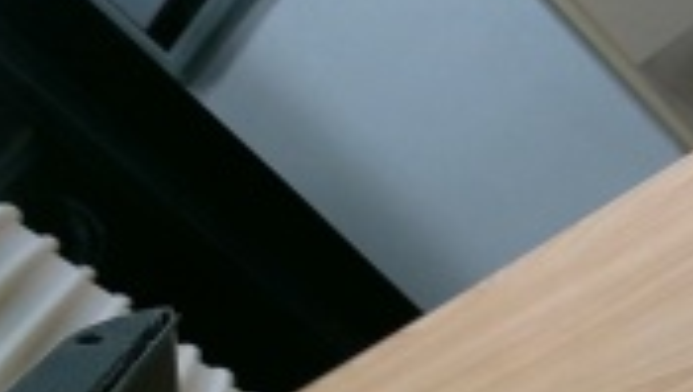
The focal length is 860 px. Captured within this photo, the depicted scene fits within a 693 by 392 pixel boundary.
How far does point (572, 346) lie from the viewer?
0.44 meters

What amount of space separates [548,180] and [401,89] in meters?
0.35

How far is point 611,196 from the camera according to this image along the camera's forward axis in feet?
5.62

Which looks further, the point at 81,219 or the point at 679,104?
the point at 81,219

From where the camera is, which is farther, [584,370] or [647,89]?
[647,89]

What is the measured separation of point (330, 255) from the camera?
1.76m

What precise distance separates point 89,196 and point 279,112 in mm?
442

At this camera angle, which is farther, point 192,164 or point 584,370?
point 192,164

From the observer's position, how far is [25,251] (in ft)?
0.80

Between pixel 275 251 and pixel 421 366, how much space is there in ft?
3.72

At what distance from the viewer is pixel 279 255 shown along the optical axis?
1.70 metres

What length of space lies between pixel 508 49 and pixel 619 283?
122.8 cm

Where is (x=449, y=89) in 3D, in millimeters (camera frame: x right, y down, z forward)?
(206, -207, 1718)

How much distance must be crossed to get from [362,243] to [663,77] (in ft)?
2.54

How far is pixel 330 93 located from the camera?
1.83 m

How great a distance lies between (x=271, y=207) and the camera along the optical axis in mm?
1739

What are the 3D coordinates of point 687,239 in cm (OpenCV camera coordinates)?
(17.3, 2.2, 42.3)

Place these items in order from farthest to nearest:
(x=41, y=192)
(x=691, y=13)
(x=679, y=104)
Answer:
(x=41, y=192)
(x=679, y=104)
(x=691, y=13)

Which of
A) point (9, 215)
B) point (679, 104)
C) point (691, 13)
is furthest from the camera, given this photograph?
point (679, 104)

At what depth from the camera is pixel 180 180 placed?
1.68m

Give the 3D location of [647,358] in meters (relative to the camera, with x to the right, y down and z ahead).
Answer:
(0.136, 0.073, 0.373)

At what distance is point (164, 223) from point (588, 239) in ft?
4.08

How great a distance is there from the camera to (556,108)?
65.00 inches
